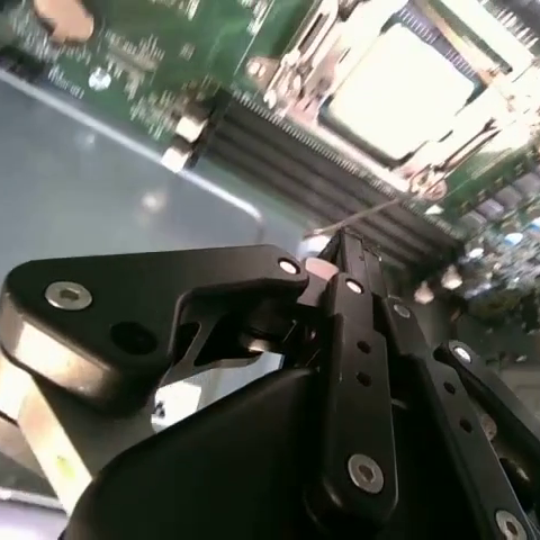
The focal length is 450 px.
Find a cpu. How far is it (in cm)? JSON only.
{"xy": [398, 77], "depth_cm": 15.8}
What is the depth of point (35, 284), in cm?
6.8
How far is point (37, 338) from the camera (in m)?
0.06
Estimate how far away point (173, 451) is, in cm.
5.9
